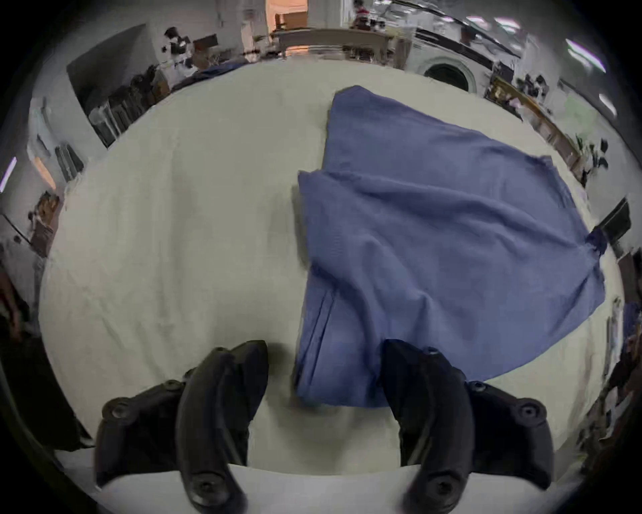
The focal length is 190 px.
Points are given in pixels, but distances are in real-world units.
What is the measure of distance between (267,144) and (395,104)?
171 millimetres

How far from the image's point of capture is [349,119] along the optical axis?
18.2 cm

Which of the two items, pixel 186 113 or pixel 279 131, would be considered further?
pixel 186 113

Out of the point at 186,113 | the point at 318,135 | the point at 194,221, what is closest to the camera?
the point at 194,221

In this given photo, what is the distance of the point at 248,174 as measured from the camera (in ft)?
0.507

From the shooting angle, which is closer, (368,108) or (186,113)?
(368,108)

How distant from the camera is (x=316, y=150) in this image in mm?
166

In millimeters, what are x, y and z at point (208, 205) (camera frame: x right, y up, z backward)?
(-99, 45, -145)

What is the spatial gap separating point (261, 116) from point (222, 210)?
15.6cm

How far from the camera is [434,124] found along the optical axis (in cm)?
18.5

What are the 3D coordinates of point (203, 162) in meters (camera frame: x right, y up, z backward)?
(-0.126, 0.102, -0.163)

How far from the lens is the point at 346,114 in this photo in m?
0.182

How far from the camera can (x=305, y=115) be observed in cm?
19.4

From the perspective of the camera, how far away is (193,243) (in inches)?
5.64

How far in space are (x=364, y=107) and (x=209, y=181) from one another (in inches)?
7.86

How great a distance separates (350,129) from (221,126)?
6.79 inches

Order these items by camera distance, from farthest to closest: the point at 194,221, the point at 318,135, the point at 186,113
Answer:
the point at 186,113 > the point at 318,135 > the point at 194,221

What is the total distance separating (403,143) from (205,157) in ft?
0.721

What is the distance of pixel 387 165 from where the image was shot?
6.77 inches

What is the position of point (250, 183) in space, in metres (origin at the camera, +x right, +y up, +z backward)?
(-0.062, 0.065, -0.152)

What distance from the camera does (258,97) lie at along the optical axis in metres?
0.234

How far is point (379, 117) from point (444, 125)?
0.334ft

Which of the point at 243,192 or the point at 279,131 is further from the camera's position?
the point at 279,131
